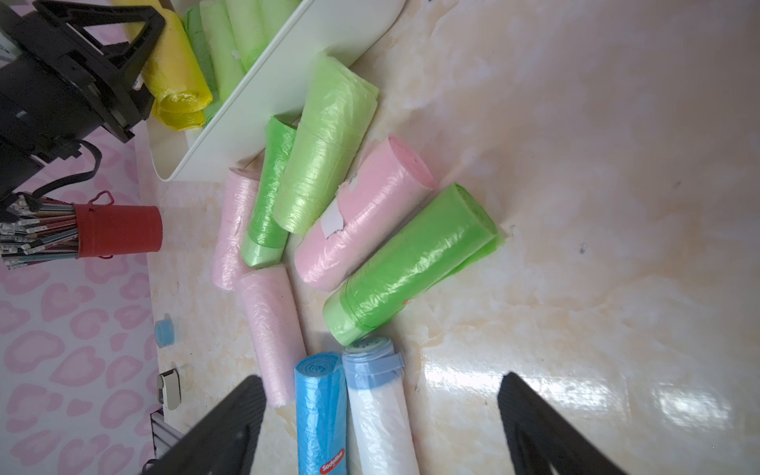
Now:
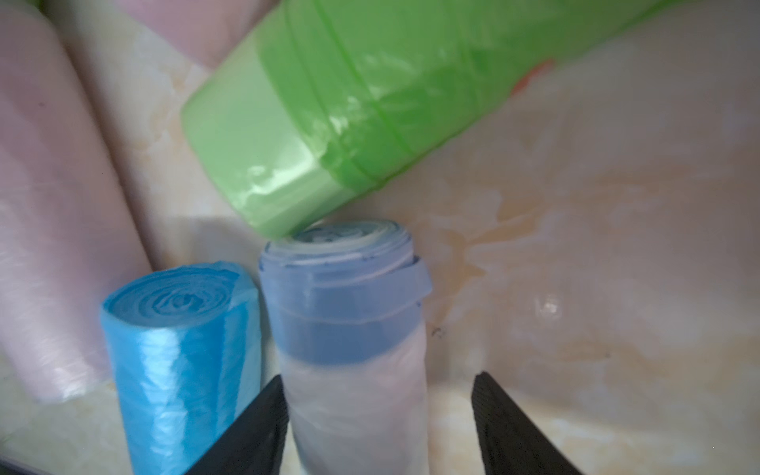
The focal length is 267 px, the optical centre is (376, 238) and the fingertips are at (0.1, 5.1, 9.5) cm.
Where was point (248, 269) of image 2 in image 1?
[341, 355]
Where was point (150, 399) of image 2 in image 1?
[307, 406]
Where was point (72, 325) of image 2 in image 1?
[284, 375]
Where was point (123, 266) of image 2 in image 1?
[298, 352]
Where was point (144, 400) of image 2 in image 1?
[305, 406]
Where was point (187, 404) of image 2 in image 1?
[319, 410]
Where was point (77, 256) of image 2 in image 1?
[287, 348]
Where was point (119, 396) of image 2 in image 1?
[296, 404]
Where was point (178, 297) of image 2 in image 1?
[317, 366]
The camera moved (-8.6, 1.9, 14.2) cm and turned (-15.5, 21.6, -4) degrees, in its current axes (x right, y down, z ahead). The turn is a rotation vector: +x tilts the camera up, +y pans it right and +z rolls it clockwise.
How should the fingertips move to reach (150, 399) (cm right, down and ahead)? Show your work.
Same point in image 1: (307, 406)
Lens distortion: small, but non-square pixels can throw off triangulation
Estimated depth ≈ 9.1 cm
Right of the camera ≈ -7.7 cm
Down from the camera ≈ 5.2 cm
From the fingertips = (right, down, depth) − fingertips = (-7.7, 5.2, 9.1) − (0.1, 5.1, 9.5) = (-7.8, 0.1, -0.4) cm
Between the fingers? no
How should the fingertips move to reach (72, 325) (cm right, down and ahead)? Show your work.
Same point in image 1: (284, 375)
Lens distortion: small
Corrected for the turn = (284, 375) rotated by (15.5, -21.6, 4) degrees = (157, 302)
Shift in x = 157 − 72 = 85 px
Pixels from centre = 157 − 376 = -219 px
Depth = (focal length × move right − pixels from centre × move ahead) / shift = (267 × (-8.6) − (-219) × 14.2) / 85 = (-2296.2 − (-3109.8)) / 85 = 813.6 / 85 = 9.6 cm
Right of the camera ≈ -11.0 cm
Down from the camera ≈ 2.9 cm
From the fingertips = (right, down, depth) − fingertips = (-11.0, 2.9, 9.6) − (0.1, 5.1, 9.5) = (-11.1, -2.2, 0.1) cm
Between the fingers? no
